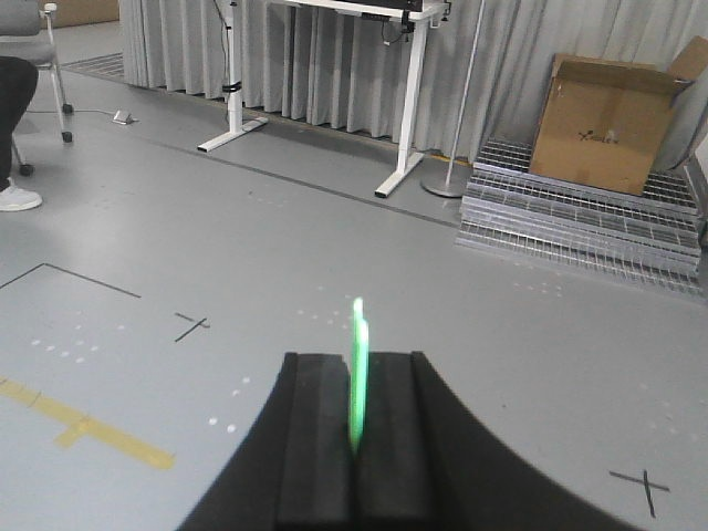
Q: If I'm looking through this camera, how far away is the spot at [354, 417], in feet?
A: Around 0.3 ft.
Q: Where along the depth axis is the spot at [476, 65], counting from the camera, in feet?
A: Around 9.7 ft.
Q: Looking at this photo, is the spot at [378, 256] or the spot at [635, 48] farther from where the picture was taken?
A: The spot at [635, 48].
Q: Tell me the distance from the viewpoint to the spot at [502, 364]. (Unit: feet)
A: Around 5.5 ft.
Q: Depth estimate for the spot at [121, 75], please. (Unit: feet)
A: Around 13.3 ft.
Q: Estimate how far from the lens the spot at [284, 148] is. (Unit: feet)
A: Around 10.2 ft.
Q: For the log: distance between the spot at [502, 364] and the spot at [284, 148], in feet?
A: Around 6.2 ft.
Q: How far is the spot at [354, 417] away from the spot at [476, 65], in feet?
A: Around 10.1 ft.
